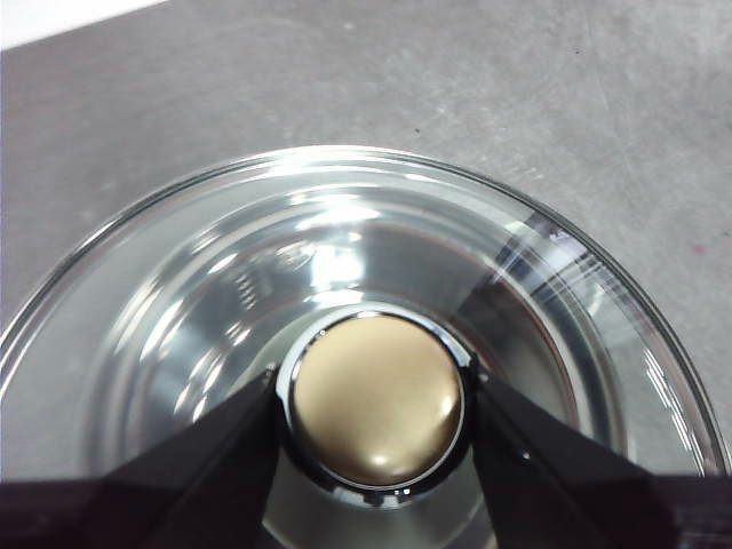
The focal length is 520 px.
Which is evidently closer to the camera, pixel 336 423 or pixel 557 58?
pixel 336 423

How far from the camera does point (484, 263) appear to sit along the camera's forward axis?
0.617 feet

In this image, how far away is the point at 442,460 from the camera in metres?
0.104

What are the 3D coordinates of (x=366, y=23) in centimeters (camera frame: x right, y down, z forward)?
(-0.9, -27.5, 56.9)

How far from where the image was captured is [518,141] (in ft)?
1.660

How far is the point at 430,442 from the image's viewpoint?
0.340 feet

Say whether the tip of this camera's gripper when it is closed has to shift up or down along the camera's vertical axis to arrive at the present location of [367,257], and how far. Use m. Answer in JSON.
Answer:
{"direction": "up", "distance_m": 0.033}

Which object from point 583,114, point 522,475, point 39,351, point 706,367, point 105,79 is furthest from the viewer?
point 583,114

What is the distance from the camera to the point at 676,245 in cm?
46.6

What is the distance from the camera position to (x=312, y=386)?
108 millimetres

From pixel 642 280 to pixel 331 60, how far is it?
365mm

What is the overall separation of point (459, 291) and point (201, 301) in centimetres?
9.3

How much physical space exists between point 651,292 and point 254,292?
374mm

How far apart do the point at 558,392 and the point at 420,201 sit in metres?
0.082

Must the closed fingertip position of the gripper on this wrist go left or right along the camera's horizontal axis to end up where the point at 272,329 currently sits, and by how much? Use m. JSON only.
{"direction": "left", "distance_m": 0.037}

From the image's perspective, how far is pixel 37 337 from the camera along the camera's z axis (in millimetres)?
163

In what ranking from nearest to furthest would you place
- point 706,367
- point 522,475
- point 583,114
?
1. point 522,475
2. point 706,367
3. point 583,114

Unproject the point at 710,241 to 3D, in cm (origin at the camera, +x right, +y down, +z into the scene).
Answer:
(30.4, -3.0, 47.2)

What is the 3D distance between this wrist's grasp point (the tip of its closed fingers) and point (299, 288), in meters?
0.071

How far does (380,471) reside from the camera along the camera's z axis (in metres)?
0.101

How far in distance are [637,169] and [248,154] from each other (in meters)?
0.369

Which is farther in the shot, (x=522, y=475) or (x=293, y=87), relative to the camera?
(x=293, y=87)

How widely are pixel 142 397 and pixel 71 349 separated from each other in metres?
0.027

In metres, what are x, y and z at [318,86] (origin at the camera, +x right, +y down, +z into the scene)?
(-0.055, -0.187, 0.515)

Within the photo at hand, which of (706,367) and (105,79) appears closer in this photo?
(706,367)

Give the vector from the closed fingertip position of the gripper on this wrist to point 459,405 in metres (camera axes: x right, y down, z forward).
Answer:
(0.018, 0.001, -0.023)

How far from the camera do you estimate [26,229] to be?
0.417 m
